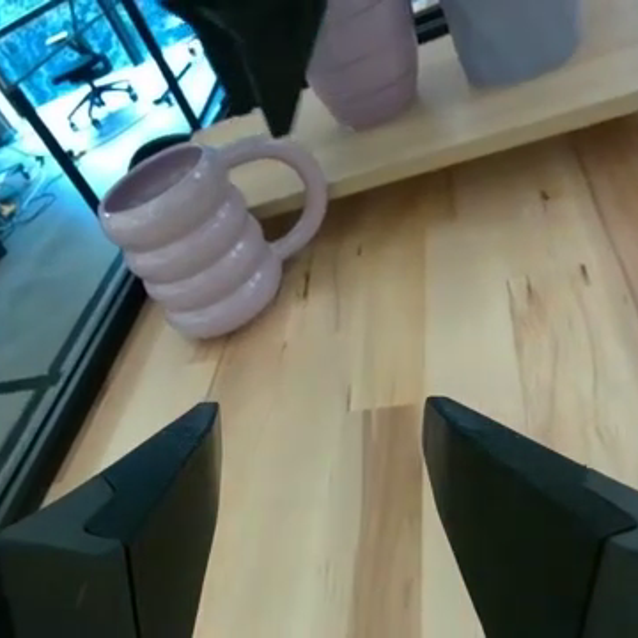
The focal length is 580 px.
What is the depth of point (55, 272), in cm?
279.4
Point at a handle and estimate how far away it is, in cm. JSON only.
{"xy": [250, 149], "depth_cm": 35.1}
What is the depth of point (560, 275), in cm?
29.6
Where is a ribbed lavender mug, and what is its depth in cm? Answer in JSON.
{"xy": [183, 229], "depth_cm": 32.9}
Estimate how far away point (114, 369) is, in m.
0.413
